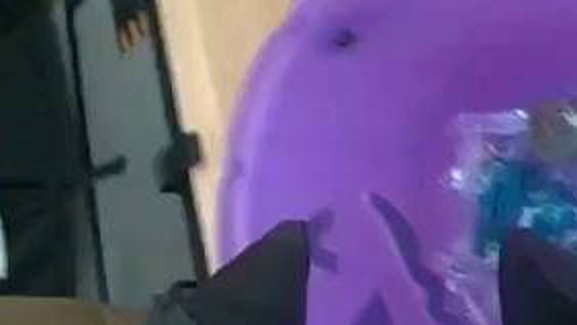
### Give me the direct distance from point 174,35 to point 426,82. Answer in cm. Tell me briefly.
The distance from point 174,35 to point 426,82 is 30.1cm.

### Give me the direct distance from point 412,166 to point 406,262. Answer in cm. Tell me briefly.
The distance from point 412,166 to point 406,262 is 4.3cm.

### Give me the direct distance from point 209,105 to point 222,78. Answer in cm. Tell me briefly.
The distance from point 209,105 to point 222,78 is 2.2cm.

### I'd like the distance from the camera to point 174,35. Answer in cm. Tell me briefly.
The distance from the camera to point 174,35 is 52.3cm.

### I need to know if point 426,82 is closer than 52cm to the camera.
yep

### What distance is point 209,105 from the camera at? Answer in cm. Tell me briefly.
Judging by eye, point 209,105 is 48.4cm from the camera.

